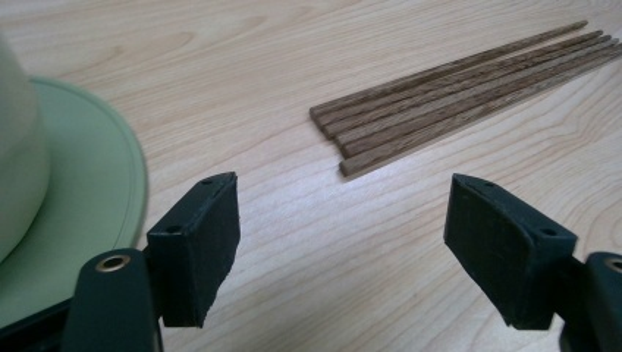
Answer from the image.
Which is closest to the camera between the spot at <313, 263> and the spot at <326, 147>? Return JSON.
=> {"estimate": "spot at <313, 263>"}
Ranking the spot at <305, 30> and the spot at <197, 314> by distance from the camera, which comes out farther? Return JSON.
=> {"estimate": "spot at <305, 30>"}
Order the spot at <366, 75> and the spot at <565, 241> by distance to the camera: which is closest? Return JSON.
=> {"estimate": "spot at <565, 241>"}
